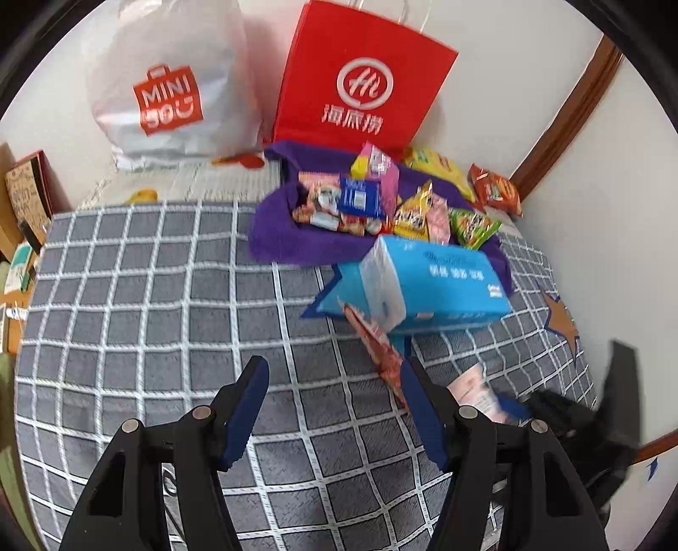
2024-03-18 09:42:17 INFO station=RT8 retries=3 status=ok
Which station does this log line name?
The log line names station RT8.
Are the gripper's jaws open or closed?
The gripper's jaws are open, with a wide gap between them.
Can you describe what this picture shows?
A black gripper reaches over a grey cloth with a white grid pattern, where colourful snack packets sit on purple fabric near a blue box, with a white bag and a red bag behind them.
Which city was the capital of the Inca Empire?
Cusco was the capital of the Inca Empire.
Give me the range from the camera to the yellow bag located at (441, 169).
Approximately 45.3 centimeters
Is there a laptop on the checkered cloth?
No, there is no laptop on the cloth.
